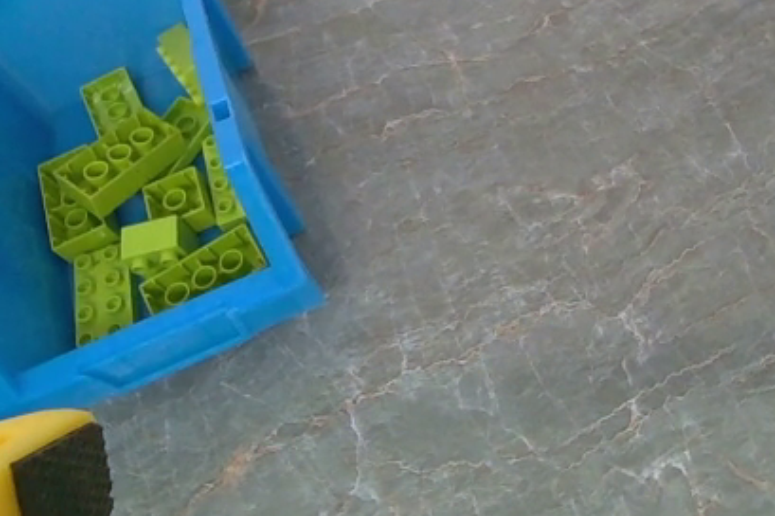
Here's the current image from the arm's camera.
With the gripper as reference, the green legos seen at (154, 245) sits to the left.
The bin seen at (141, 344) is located 0.297 m from the end effector's fingertips.
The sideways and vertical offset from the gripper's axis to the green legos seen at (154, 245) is 0.169 m to the left and 0.138 m down.
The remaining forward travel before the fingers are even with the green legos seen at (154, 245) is 0.268 m.
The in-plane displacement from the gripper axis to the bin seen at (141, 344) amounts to 0.154 m to the left and 0.152 m down.
